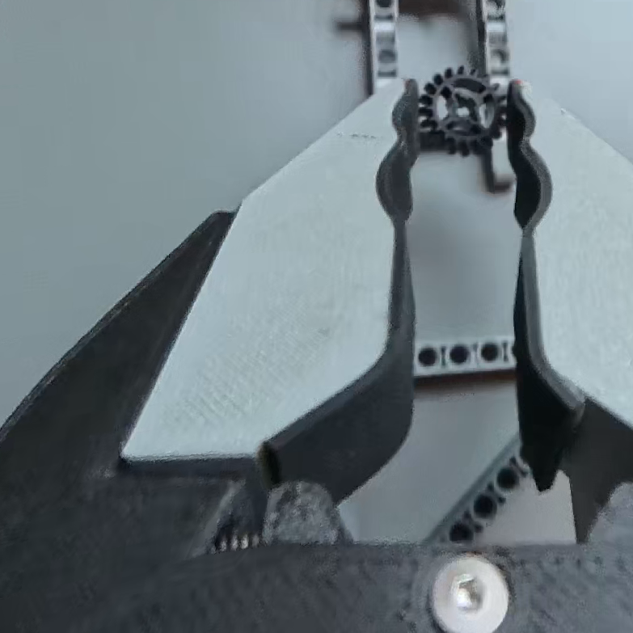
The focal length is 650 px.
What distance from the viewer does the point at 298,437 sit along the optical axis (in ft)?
0.237

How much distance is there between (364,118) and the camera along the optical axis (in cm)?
11.4

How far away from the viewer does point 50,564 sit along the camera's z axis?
0.225ft

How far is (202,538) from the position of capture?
0.067 m

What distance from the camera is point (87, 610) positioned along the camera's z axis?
0.065 m
